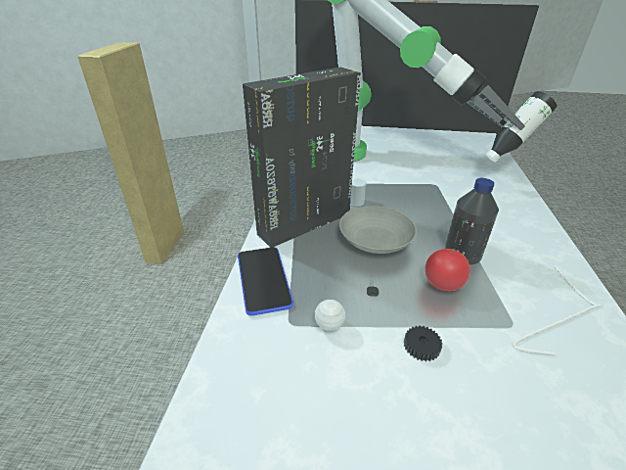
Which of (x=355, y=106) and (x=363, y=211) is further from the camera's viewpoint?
(x=363, y=211)

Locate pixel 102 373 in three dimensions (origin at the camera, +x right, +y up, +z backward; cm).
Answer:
(-78.4, -51.5, -139.5)

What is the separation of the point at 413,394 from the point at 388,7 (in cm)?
78.8

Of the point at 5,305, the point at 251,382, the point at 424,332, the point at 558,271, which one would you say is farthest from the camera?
the point at 5,305

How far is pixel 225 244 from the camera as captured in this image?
2039 millimetres

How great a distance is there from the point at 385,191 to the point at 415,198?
0.071 metres

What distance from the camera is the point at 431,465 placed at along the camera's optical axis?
16.31 inches

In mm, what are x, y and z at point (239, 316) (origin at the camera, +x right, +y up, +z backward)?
(-115, -127, -585)

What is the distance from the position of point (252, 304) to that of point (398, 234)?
329 mm

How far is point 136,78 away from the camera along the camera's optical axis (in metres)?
1.553

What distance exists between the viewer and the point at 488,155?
871mm

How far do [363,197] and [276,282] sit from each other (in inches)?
12.48

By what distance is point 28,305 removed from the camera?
1.663 metres

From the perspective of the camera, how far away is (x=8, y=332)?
1.544m

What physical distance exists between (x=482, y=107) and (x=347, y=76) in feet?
1.403

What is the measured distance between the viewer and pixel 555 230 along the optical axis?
0.783 meters

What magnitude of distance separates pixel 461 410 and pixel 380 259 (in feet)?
0.965

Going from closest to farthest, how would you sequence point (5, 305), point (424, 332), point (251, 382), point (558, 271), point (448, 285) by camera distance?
point (251, 382) → point (424, 332) → point (448, 285) → point (558, 271) → point (5, 305)

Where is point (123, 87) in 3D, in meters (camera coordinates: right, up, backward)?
(-0.744, 0.579, -1.476)

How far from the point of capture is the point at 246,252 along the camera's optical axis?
2.294ft

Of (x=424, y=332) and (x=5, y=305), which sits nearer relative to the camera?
(x=424, y=332)

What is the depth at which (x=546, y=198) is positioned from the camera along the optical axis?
97.44 inches
